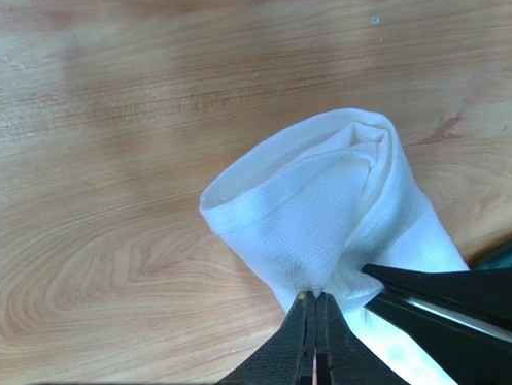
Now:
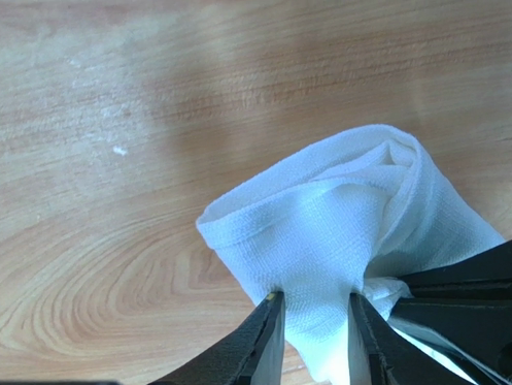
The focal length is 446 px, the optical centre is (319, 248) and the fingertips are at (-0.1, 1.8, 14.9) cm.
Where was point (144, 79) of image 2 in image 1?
[87, 83]
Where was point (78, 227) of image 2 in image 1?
[15, 224]
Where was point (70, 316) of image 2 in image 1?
[4, 313]
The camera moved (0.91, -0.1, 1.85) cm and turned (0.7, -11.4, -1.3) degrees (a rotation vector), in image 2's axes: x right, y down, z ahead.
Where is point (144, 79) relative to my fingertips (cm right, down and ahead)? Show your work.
In image 1: (87, 83)
Lens distortion: small
Corrected for the turn = (87, 83) rotated by (-0.7, 11.4, 1.3) degrees = (194, 98)
Shift in x = 194 - 144 = 50 px
Pixels from centre = 194 - 319 = -125 px
Depth = (focal length * move right - pixels from centre * move ahead) / shift = (446 * 0.91 - (-125) * 1.85) / 50 = (405.86 - (-231.25)) / 50 = 637.11 / 50 = 12.7 cm
Right of the camera = (x - centre x) * depth / focal length = (144 - 319) * 12.7 / 446 = -5.0 cm
Down from the camera = (y - centre y) * depth / focal length = (79 - 248) * 12.7 / 446 = -4.8 cm
From the fingertips = (right, down, depth) - fingertips = (-5.0, -4.8, 12.7) - (-0.1, 1.8, 14.9) = (-4.9, -6.6, -2.2) cm
Is that point where the fingertips would close? no
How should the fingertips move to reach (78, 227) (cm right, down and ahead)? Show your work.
In image 1: (15, 224)
Lens distortion: small
Corrected for the turn = (15, 224) rotated by (-0.7, 11.4, 1.3) degrees = (131, 226)
Shift in x = 131 - 78 = 53 px
Pixels from centre = 131 - 319 = -188 px
Depth = (focal length * move right - pixels from centre * move ahead) / shift = (446 * 0.91 - (-188) * 1.85) / 53 = (405.86 - (-347.8)) / 53 = 753.66 / 53 = 14.2 cm
Right of the camera = (x - centre x) * depth / focal length = (78 - 319) * 14.2 / 446 = -7.7 cm
Down from the camera = (y - centre y) * depth / focal length = (227 - 248) * 14.2 / 446 = -0.7 cm
From the fingertips = (right, down, depth) - fingertips = (-7.7, -0.7, 14.2) - (-0.1, 1.8, 14.9) = (-7.6, -2.5, -0.7) cm
Is that point where the fingertips would close? no
